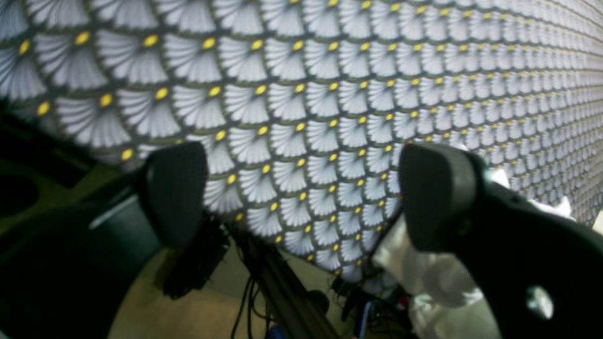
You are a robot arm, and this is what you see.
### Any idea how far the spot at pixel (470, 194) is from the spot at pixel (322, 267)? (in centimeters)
18.8 cm

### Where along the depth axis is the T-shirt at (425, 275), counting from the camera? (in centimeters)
23.3 cm

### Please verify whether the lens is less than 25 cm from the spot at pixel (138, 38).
yes

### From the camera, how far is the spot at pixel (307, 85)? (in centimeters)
18.5 cm

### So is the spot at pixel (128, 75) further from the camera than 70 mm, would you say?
yes

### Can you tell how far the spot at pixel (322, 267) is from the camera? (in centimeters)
23.2 cm

